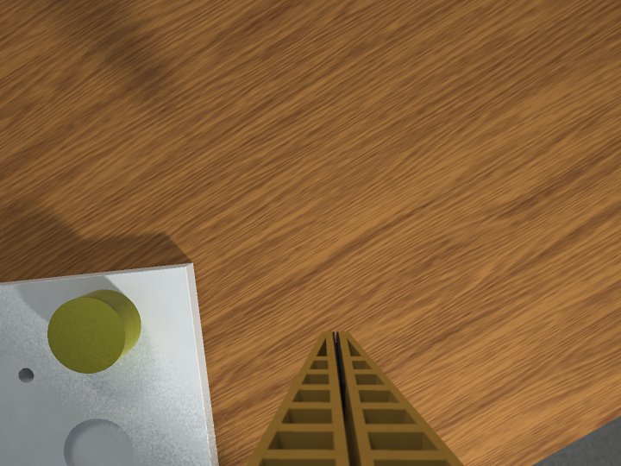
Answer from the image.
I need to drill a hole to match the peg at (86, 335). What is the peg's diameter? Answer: about 4.5 cm
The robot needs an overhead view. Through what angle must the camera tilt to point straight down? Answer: about 4 degrees
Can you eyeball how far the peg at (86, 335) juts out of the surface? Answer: about 2.1 cm
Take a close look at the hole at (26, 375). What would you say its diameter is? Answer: about 1.0 cm
